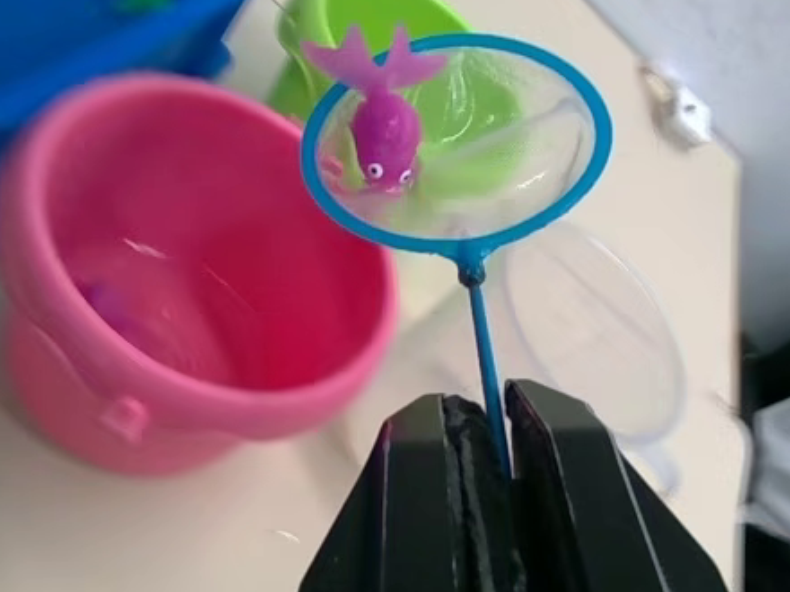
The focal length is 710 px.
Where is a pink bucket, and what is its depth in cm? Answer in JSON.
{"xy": [200, 314], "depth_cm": 26.0}
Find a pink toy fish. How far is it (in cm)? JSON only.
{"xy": [386, 122], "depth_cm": 17.1}
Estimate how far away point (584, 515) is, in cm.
6.3
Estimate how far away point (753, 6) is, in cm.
67.1
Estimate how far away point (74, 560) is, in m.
0.216
